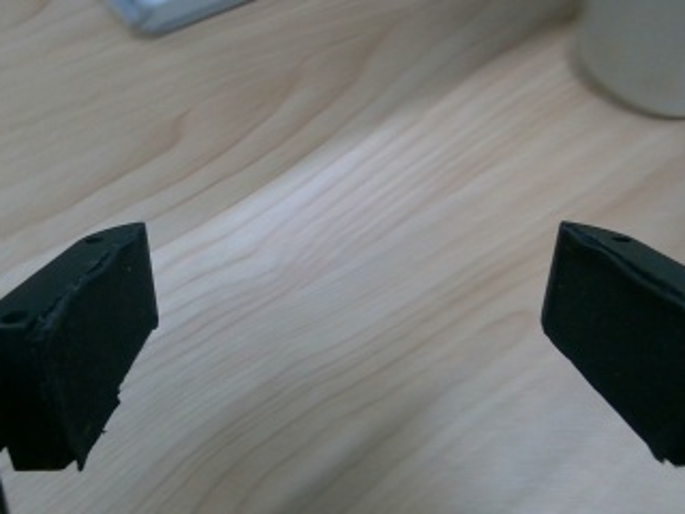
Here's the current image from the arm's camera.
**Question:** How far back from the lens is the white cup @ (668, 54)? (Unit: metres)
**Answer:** 0.177 m.

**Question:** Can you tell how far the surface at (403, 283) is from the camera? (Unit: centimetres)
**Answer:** 15.0 cm.

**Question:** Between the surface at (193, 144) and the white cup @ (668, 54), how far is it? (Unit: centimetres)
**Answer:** 17.8 cm.

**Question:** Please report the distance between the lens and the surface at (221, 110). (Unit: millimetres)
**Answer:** 176 mm.

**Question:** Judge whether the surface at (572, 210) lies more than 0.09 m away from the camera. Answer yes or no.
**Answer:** Yes.

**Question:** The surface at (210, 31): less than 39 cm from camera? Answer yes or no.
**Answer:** Yes.

